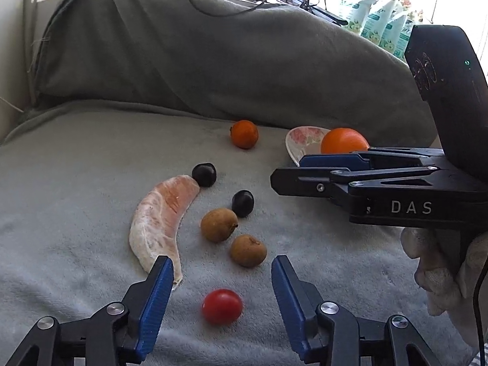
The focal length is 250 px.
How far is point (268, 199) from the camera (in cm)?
25.3
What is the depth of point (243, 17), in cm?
24.1
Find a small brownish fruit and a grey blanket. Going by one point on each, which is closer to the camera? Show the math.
Small brownish fruit: pixel (219, 223), depth ≈ 19.0 cm
Grey blanket: pixel (35, 243), depth ≈ 15.6 cm
Compare the depths: 15.6 < 19.0
Closer: grey blanket
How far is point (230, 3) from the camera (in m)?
0.23
